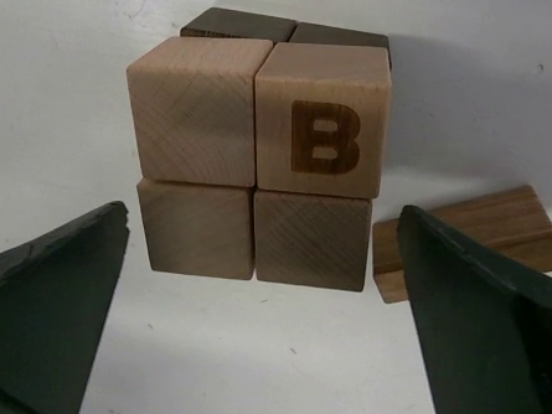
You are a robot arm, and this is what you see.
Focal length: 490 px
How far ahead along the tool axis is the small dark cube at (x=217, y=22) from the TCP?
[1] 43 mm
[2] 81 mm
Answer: 1
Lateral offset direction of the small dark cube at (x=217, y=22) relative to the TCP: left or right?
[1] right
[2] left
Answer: 2
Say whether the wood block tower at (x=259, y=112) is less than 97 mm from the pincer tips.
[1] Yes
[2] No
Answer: 1
